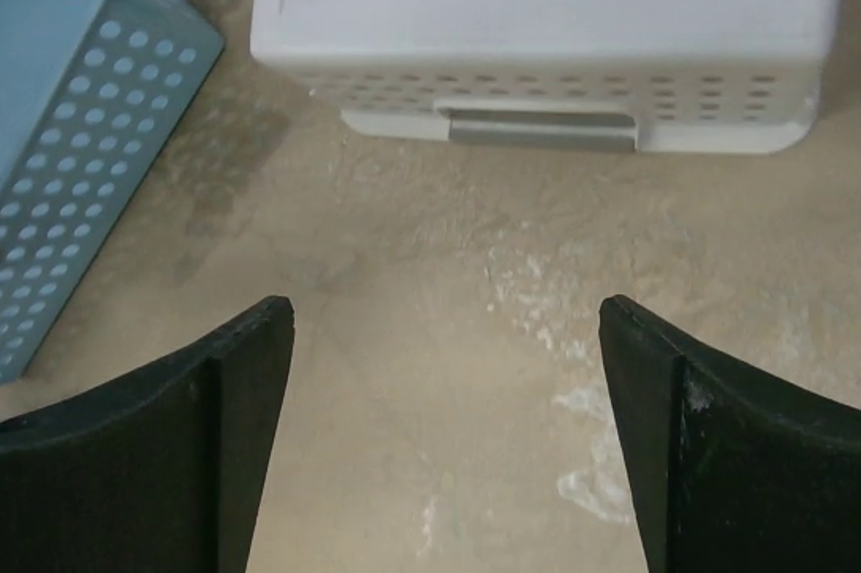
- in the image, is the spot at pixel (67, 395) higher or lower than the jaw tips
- In the image, the spot at pixel (67, 395) appears lower than the jaw tips.
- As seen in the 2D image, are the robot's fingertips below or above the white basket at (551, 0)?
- In the 2D image, the robot's fingertips are below the white basket at (551, 0).
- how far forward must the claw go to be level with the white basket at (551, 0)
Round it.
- It's 9 cm.
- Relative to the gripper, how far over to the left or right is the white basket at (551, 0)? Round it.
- My estimate is 3 cm to the right.
